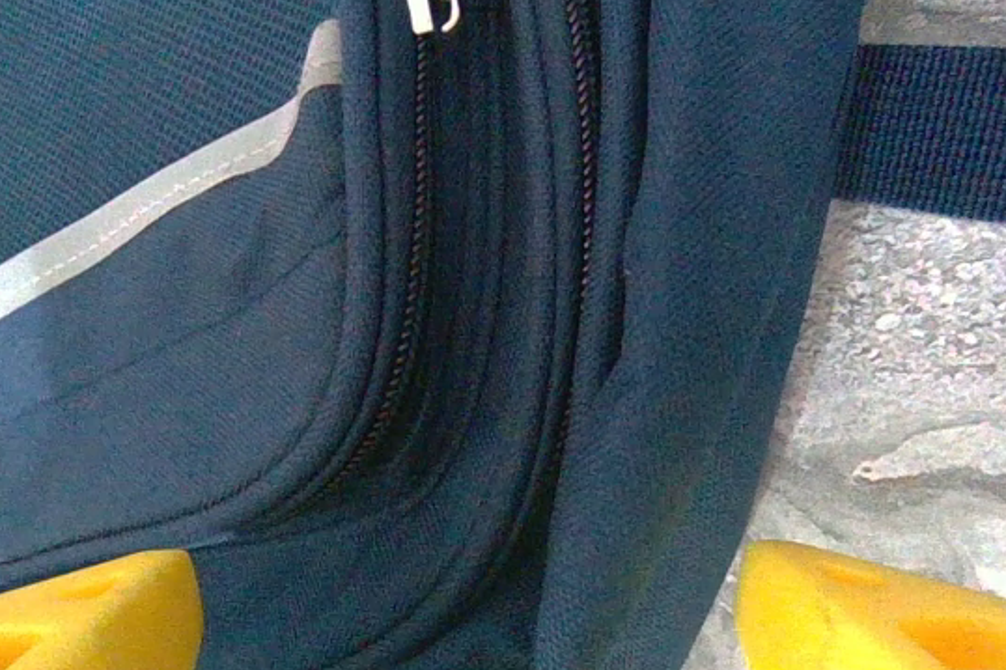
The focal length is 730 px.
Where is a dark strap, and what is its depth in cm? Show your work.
Location: (949, 133)
Endpoints: (945, 213), (949, 47)
Apparent span = √((949 - 945)² + (213 - 47)²) = 166 px
Actual span ≈ 2.5 cm
Distance from the camera = focal length × actual span / apparent span = 730 × 2.5 / 166 = 11.0 cm
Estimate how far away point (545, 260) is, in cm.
11.2
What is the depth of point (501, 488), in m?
0.120
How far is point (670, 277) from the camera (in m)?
0.101
